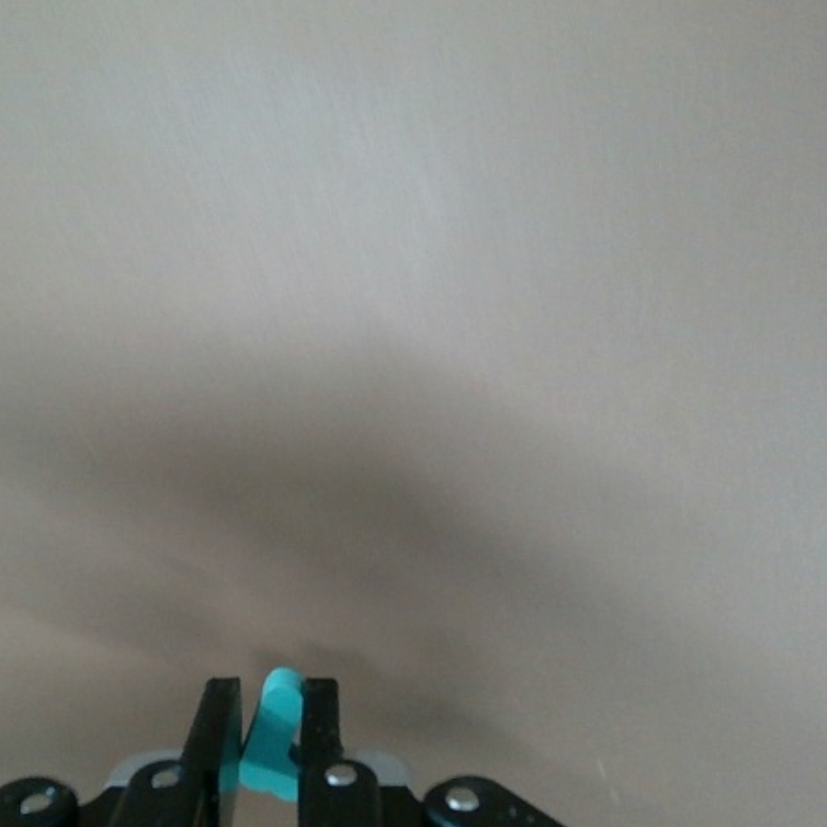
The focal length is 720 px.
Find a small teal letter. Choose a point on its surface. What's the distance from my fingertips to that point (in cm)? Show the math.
Where the fingertips would meet: at (269, 720), depth ≈ 16.4 cm
Small teal letter: at (274, 738), depth ≈ 15.3 cm
Forward = object depth − fingertip depth = 15.3 − 16.4 = -1.1 cm
Right of the fingertips ≈ 0.2 cm
Down from the fingertips ≈ 0.0 cm
Straight-line distance = √(forward² + right² + down²) = √((-1.1)² + 0.2² + 0.0²) = 1.1 cm
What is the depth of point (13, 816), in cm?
10.5
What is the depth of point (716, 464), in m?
0.184
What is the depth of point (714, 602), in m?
0.191
